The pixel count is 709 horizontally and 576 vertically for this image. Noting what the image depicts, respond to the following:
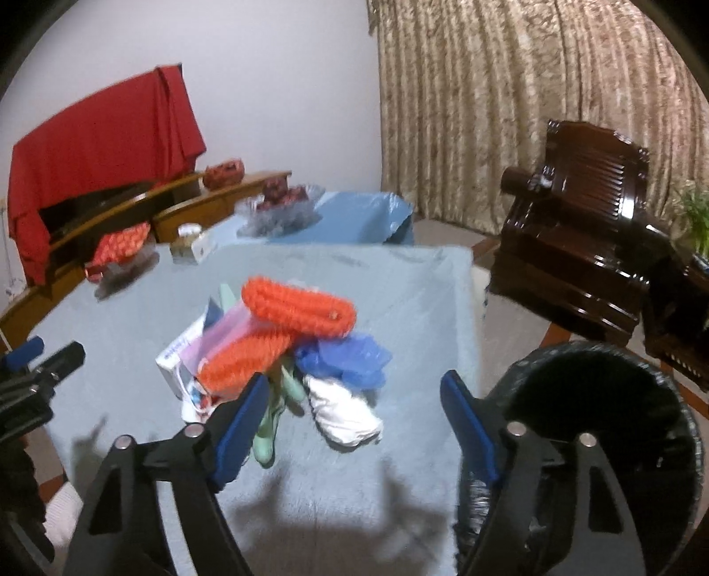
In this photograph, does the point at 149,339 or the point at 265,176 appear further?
the point at 265,176

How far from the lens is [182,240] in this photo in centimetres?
59.3

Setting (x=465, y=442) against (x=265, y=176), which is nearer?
(x=465, y=442)

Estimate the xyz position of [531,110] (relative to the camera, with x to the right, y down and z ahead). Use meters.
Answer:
(1.178, -1.271, 1.179)

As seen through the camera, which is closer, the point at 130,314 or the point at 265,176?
the point at 130,314

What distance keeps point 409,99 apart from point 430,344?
2401 millimetres

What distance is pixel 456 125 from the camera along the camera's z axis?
66.61 inches

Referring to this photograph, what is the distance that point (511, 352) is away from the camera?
3.029ft

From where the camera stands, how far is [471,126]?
1615mm

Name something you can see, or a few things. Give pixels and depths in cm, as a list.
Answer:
- dark carved wooden armchair (576,212): 111.0 cm
- patterned beige curtain (509,102): 129.1 cm

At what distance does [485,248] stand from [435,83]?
1.414 meters

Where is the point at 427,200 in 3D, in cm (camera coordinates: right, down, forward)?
(64.2, -88.9, 222.0)

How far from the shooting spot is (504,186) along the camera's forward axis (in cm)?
99.5

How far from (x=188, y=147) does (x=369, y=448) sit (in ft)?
4.864

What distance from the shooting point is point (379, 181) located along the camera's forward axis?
2.490 metres

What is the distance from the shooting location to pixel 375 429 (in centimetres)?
20.5

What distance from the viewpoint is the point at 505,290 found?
121.6 centimetres

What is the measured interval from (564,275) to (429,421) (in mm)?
1091
